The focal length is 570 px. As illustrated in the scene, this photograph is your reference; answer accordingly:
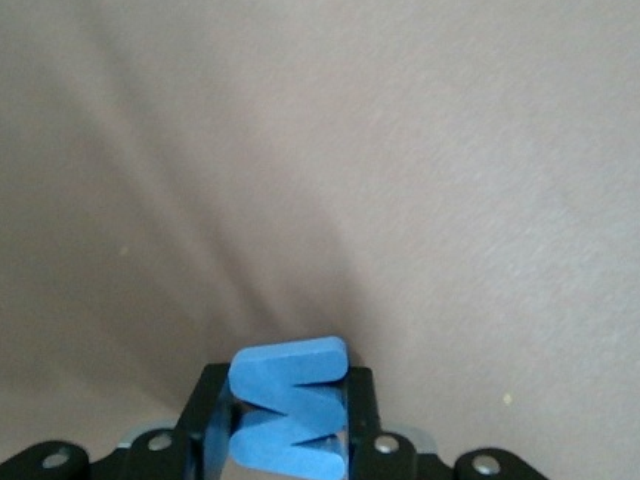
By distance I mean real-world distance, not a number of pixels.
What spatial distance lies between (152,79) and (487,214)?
9.3 centimetres

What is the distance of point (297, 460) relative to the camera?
15.6cm

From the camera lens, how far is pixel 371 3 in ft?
0.452

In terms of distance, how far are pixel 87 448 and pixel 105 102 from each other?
3.76 inches

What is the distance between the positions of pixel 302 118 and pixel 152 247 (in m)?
0.051

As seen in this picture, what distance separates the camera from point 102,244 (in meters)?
0.150

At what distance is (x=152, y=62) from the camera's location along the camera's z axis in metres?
0.140

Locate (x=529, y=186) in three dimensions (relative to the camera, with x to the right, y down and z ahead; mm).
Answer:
(55, -14, 150)

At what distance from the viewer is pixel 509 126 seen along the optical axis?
146 millimetres

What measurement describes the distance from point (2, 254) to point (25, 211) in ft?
0.044

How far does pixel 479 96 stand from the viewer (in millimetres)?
144

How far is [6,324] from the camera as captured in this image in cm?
15.5

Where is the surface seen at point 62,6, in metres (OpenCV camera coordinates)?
(-0.063, -0.057, 0.136)

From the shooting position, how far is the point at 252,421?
15.6 centimetres

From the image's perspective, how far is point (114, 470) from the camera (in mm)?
123

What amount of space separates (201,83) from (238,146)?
0.060 feet

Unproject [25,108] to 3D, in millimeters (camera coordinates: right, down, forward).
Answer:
(-74, -33, 142)

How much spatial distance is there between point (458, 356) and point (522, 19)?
0.297 ft
